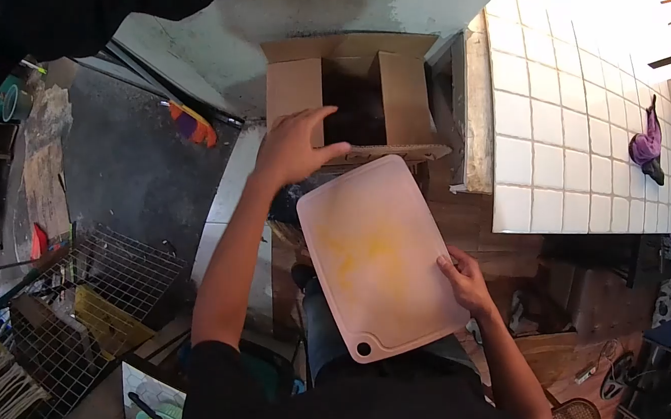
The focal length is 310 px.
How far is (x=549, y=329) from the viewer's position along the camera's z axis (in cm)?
123.0

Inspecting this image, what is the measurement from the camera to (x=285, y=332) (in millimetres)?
1425

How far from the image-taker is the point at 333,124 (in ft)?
2.675

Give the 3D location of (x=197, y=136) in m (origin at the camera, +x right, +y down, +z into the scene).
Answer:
(-0.662, -0.345, 1.349)

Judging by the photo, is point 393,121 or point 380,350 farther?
point 393,121

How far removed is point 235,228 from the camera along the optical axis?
387 millimetres

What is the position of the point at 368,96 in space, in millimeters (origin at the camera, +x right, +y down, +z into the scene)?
(85, -301, 785)

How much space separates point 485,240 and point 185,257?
1.458 metres

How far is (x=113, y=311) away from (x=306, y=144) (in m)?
1.104

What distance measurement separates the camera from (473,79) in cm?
46.6

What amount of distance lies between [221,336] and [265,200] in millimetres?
190

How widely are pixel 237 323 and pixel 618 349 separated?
297.5cm

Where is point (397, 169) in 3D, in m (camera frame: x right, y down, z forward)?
(0.117, -0.075, 0.575)

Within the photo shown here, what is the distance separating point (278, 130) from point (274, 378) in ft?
3.045

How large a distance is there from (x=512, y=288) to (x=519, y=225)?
1304 millimetres

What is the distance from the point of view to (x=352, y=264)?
566mm

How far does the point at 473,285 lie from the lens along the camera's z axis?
0.470 metres

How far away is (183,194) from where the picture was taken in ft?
4.475

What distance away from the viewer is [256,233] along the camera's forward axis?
0.410 meters
